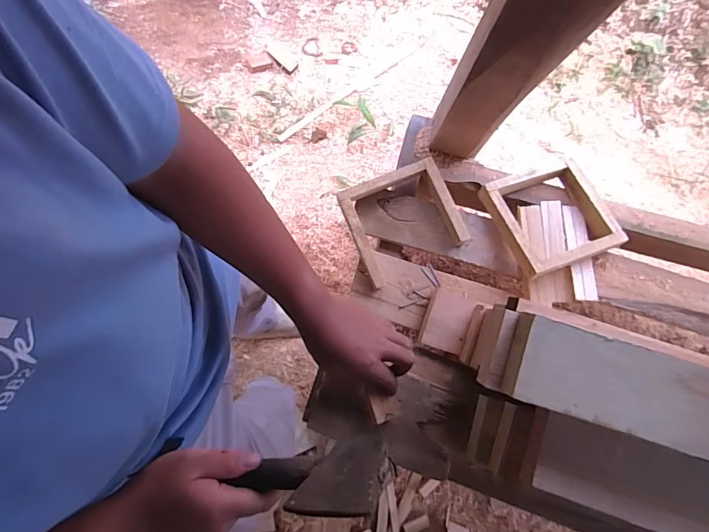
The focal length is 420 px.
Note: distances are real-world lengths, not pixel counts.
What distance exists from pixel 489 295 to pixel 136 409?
481 mm

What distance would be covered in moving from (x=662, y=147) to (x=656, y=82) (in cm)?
29.1

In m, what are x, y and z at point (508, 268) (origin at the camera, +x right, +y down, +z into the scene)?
(0.225, 0.002, 0.632)

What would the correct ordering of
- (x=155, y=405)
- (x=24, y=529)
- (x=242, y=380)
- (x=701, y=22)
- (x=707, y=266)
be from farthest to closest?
1. (x=701, y=22)
2. (x=242, y=380)
3. (x=707, y=266)
4. (x=155, y=405)
5. (x=24, y=529)

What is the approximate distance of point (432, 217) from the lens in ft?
2.101

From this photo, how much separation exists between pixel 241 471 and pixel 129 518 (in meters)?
0.100

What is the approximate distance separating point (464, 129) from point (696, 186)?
178.7 cm

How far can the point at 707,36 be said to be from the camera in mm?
1851

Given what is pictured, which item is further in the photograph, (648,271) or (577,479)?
(648,271)

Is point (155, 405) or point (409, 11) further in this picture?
point (409, 11)

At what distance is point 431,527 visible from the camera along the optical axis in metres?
1.243

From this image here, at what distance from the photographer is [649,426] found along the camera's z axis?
15.26 inches

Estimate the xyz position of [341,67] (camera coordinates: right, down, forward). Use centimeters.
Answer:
(-5.8, -87.8, 182.4)

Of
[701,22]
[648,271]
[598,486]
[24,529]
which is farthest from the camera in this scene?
[701,22]

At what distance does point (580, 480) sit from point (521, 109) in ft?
5.565

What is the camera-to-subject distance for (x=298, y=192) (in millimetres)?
1531

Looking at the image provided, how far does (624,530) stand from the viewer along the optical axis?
59.1 cm

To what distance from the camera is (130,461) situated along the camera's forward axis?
366 mm

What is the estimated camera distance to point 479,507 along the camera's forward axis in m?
1.251

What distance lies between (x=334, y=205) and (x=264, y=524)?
3.175 ft

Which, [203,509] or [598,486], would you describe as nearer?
[203,509]

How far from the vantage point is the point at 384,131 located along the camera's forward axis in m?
1.563

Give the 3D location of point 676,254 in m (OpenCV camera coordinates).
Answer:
(0.528, -0.020, 0.721)
